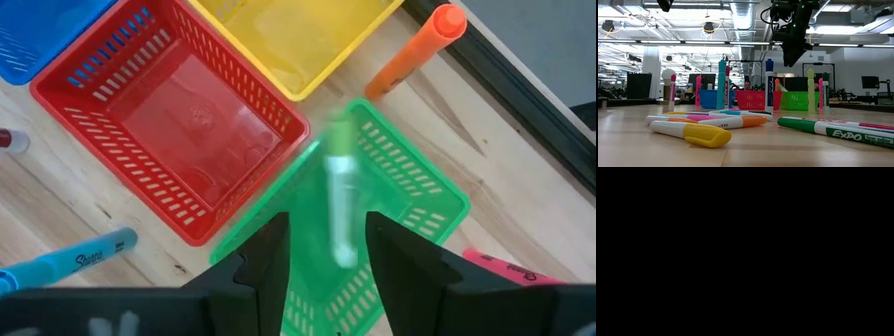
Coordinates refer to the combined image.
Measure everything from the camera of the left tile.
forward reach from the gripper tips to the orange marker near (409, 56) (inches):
4
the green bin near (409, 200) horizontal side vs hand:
right
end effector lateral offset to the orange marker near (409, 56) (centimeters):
6 right
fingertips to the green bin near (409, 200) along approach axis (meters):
0.14
